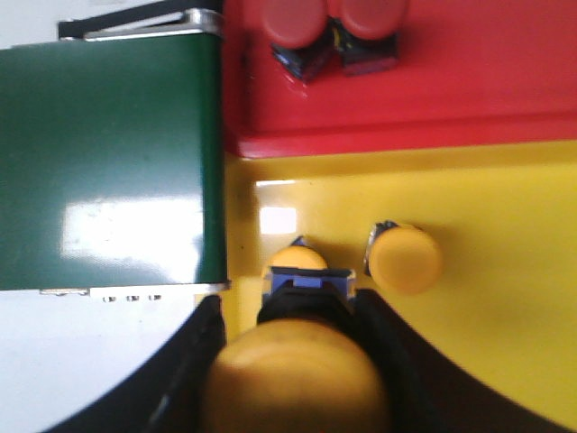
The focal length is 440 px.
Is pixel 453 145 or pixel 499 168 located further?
pixel 499 168

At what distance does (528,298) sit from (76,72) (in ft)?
1.052

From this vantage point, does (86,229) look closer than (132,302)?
Yes

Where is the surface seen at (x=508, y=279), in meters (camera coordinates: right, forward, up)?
(0.150, 0.300, -0.049)

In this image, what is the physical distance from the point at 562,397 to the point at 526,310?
0.061 metres

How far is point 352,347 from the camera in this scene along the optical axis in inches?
3.37

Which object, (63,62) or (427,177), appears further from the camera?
(427,177)

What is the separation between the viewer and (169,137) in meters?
0.260

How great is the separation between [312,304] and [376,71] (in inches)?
9.82

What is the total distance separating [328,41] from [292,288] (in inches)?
8.54

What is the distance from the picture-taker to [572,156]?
0.289 m

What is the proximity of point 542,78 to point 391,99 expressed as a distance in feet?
0.328

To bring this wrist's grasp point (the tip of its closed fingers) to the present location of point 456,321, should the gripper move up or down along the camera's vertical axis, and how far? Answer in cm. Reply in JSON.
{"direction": "down", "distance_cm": 4.6}

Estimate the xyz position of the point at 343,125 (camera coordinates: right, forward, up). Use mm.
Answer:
(41, 313, 57)

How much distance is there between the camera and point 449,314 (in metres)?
0.304

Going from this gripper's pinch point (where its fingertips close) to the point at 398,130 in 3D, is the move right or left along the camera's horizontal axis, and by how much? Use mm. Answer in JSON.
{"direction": "right", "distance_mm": 69}

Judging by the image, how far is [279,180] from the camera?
12.56 inches

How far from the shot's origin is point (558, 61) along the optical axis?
11.89 inches

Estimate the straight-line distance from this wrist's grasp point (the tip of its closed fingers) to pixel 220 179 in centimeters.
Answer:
15.9

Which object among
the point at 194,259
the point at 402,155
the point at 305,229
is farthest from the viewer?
the point at 305,229

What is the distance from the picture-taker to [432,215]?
12.07 inches

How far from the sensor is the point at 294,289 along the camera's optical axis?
4.25 inches

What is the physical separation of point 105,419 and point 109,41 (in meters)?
0.248

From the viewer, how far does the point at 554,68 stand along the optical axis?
30.2cm

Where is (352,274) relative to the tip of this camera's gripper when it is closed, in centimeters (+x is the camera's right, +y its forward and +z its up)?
(2.1, 4.0, 0.8)

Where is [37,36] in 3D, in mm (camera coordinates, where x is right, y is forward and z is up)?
(-190, 344, 130)

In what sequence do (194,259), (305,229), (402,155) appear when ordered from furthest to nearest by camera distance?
1. (305,229)
2. (402,155)
3. (194,259)
